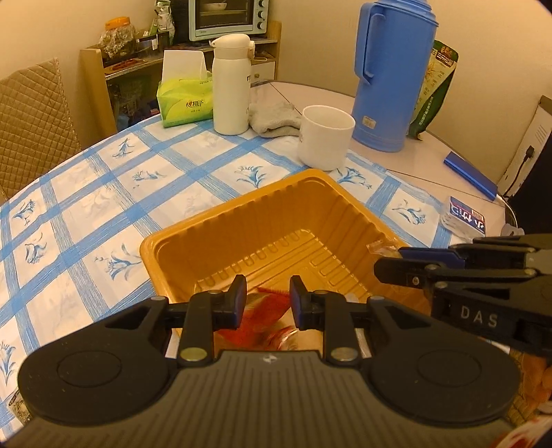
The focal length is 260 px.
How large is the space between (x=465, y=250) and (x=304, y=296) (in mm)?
134

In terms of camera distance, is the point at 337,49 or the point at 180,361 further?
the point at 337,49

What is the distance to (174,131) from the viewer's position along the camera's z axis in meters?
0.467

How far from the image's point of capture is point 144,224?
0.307 metres

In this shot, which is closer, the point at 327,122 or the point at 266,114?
the point at 327,122

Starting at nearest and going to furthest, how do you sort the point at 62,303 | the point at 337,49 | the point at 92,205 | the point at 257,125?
the point at 62,303 → the point at 92,205 → the point at 257,125 → the point at 337,49

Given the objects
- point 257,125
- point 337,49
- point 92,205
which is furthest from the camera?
point 337,49

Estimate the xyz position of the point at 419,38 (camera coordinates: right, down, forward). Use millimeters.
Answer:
(261, -312, 307)

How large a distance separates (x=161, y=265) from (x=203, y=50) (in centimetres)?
100.7

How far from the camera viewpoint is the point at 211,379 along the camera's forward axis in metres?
0.050

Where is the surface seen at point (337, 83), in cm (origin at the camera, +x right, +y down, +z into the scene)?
(32.0, -63.3, 106.0)

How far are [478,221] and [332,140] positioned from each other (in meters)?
0.275

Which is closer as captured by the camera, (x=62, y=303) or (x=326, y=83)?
(x=62, y=303)

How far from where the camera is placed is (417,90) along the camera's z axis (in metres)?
0.394

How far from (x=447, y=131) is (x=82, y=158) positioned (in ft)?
3.835

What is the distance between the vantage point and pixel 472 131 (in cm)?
71.9

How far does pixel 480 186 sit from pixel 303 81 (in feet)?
3.384

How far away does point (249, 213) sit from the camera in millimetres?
258

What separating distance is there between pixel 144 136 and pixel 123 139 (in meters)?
0.047

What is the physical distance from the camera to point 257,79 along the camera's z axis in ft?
3.911

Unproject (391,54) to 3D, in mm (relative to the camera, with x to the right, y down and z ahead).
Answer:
(213, -287, 346)

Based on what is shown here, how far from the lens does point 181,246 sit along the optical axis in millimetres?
227

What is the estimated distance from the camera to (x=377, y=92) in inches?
16.03
